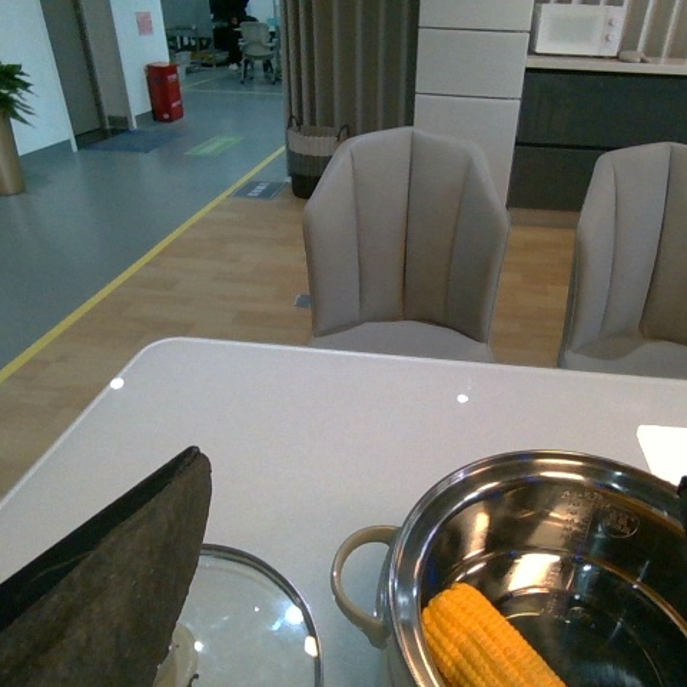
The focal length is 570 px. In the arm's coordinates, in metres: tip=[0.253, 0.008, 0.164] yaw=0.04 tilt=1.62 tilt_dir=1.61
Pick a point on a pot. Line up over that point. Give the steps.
Pot: at (586, 518)
Where the gripper would land: below the image
Offset right in the image ≈ 0.140 m
Offset up in the image ≈ 0.227 m
Image right, in the arm's axes = (cos(yaw), sin(yaw)) = (cos(0.04), sin(0.04)) = (0.999, 0.040)
Image up, in the arm's axes = (-sin(yaw), cos(yaw)) = (-0.040, 0.999)
Move = offset right * image right + offset up * image up = 0.140 * (0.999, 0.040) + 0.227 * (-0.040, 0.999) = (0.131, 0.232) m
Target = tip + move = (0.253, 0.008) + (0.131, 0.232) = (0.384, 0.240) m
Distance to move = sqrt(0.131^2 + 0.232^2) = 0.266 m
Lined up before the move (within 0.02 m)? 0.266 >= 0.02, so no
